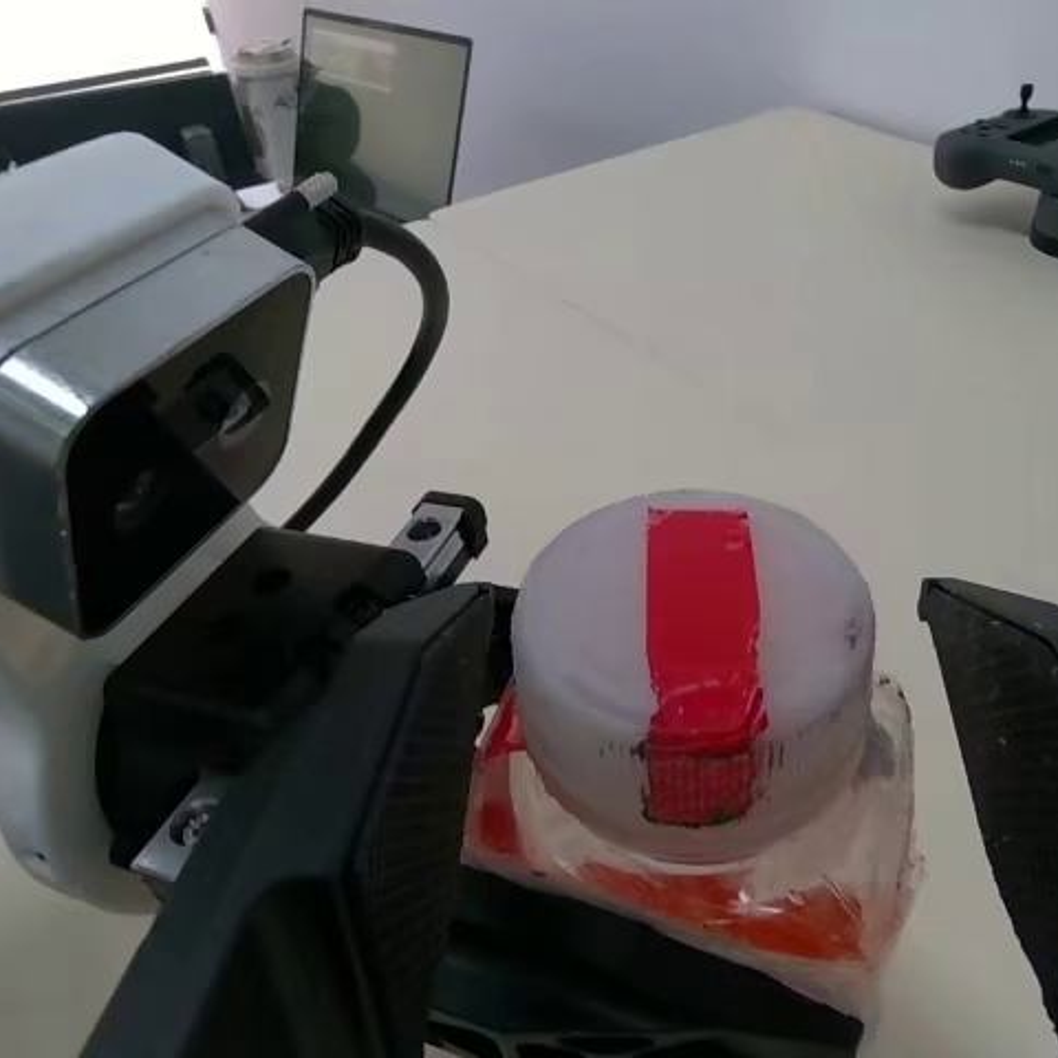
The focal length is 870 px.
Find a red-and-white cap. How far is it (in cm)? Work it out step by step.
Position in the image: (693, 627)
Endpoints: (694, 492), (694, 860)
Size in pixels = 860 − 492 = 368 px
Physical size ≈ 4.1 cm
Distance = focal length × physical size ÷ size in pixels = 870 × 4.1 ÷ 368 = 9.7 cm
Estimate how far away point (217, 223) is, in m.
0.104
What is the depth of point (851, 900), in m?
0.099
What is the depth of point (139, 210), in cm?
9.6
